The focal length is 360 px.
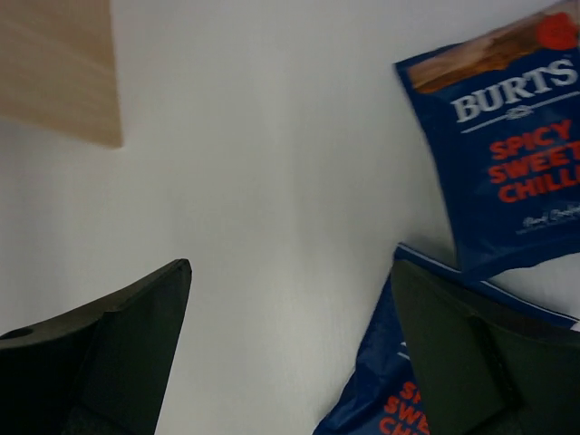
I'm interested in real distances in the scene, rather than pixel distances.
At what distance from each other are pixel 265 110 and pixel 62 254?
0.32 m

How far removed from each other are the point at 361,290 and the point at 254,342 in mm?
121

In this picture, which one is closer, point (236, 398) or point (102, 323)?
point (102, 323)

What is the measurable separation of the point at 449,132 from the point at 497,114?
0.04 m

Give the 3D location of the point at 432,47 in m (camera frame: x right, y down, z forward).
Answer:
(0.121, -0.151, 0.305)

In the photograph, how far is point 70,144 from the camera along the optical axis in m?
0.44

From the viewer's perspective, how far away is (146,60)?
0.41 meters

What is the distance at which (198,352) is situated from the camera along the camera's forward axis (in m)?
0.38

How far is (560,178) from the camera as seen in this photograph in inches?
9.86

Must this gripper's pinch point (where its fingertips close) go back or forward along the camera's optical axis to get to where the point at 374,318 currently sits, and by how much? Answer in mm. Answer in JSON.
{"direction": "forward", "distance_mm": 155}

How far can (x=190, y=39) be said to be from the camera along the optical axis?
388 mm

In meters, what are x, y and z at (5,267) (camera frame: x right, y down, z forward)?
(-0.392, 0.063, 0.478)

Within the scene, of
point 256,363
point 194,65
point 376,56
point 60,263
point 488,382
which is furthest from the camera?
point 60,263

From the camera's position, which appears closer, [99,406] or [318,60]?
[99,406]

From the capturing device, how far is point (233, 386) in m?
0.36

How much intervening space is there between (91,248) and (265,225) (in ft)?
0.76

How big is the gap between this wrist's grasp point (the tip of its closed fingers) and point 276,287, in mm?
204

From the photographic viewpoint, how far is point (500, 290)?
272 millimetres

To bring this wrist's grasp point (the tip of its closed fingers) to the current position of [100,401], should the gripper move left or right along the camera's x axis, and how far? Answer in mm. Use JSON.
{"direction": "left", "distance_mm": 42}

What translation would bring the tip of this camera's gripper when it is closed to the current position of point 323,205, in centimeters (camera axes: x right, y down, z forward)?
(3.0, -3.4, 18.4)

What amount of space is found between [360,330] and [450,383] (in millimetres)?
233

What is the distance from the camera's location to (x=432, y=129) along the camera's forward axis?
286 millimetres

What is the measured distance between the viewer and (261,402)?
0.35m

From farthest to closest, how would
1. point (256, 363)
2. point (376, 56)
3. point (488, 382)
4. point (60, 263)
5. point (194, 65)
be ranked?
point (60, 263)
point (194, 65)
point (256, 363)
point (376, 56)
point (488, 382)

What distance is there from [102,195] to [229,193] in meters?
0.17

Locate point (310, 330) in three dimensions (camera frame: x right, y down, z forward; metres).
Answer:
(0.016, 0.103, 0.335)

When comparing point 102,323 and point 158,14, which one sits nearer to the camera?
point 102,323
